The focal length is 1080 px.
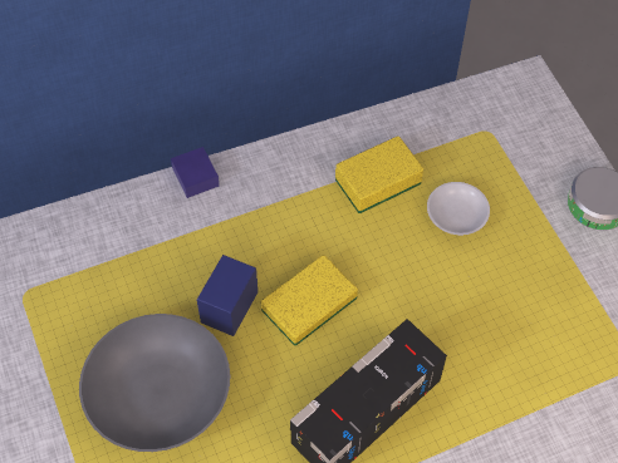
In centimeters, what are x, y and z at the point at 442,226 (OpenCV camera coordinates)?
(17.7, -0.7, 141.8)

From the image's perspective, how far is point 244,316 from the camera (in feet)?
4.45

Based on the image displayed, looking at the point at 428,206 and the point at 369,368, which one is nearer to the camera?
the point at 369,368

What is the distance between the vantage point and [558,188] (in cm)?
146.2

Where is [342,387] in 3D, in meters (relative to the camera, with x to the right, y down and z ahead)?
(0.038, 0.177, 1.227)

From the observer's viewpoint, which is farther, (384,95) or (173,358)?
(384,95)

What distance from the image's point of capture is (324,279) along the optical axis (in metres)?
1.36

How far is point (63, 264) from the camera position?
55.03 inches

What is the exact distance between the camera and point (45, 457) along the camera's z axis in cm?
126.5

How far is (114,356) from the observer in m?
1.31

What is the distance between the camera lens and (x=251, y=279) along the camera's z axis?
4.333 feet

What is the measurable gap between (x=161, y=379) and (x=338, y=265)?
0.27 metres

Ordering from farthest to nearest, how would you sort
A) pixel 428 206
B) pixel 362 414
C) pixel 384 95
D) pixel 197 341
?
pixel 384 95 > pixel 428 206 > pixel 197 341 > pixel 362 414

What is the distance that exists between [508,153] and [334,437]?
514 mm

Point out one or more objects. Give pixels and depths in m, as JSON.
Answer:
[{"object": "box", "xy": [367, 399], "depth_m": 1.219}, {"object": "sponge", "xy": [378, 175], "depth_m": 1.426}, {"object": "bowl", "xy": [457, 208], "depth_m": 1.438}]

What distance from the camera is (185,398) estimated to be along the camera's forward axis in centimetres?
129.7

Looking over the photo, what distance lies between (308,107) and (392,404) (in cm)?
78.5

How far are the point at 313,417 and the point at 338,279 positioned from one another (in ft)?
0.70
